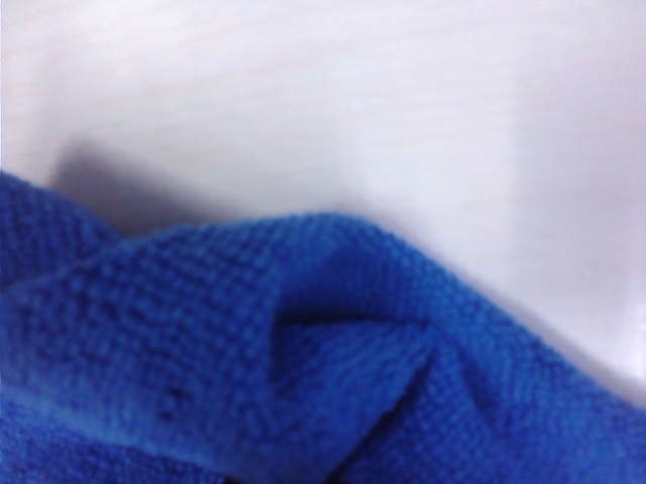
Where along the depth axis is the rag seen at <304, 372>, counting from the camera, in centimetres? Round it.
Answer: It's roughly 8 centimeters from the lens.
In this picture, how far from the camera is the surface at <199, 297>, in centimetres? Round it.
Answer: I'd estimate 8 centimeters.
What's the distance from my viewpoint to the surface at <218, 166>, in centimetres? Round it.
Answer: Its depth is about 10 centimeters.
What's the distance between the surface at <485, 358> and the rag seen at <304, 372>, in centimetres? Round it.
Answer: Roughly 4 centimeters in a straight line.
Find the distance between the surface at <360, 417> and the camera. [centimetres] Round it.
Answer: About 9 centimeters.
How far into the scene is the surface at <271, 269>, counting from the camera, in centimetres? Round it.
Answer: It's roughly 8 centimeters from the lens.
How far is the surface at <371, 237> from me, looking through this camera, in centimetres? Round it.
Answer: The surface at <371, 237> sits about 9 centimeters away.
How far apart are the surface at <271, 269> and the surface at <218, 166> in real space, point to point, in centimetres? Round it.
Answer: Roughly 3 centimeters.
